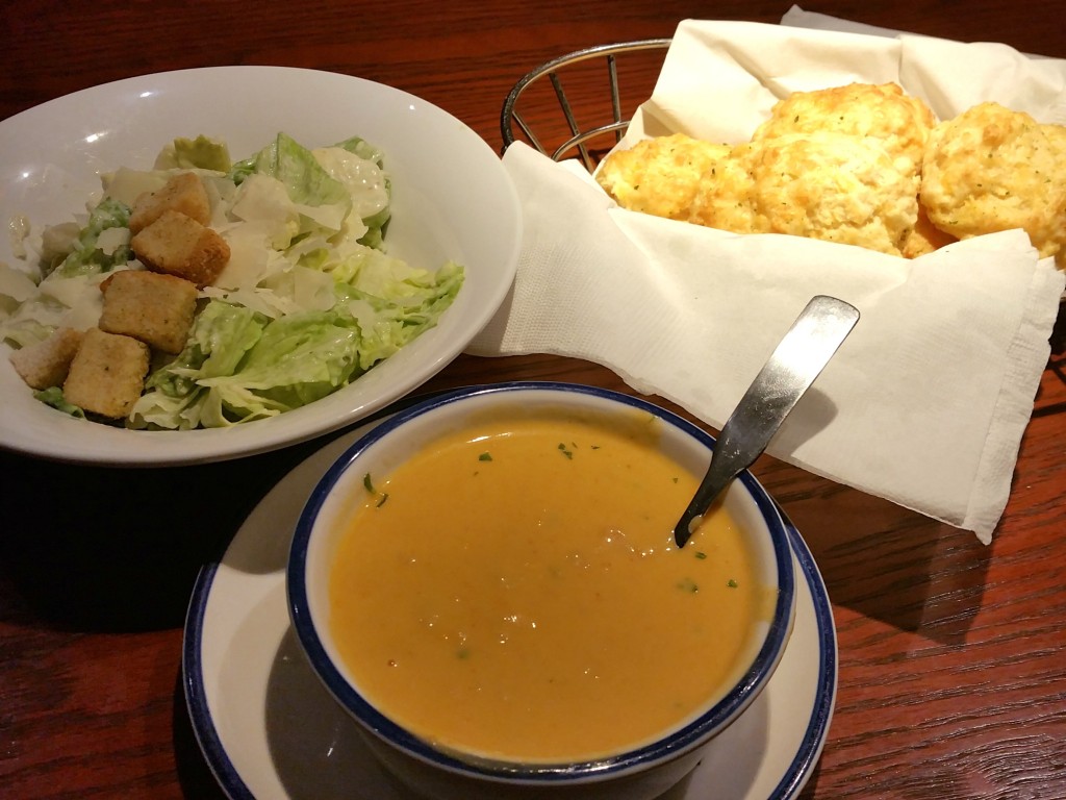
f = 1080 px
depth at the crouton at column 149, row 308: 32.7 centimeters
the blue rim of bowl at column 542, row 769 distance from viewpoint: 21.1 centimeters
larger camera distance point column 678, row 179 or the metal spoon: Point column 678, row 179
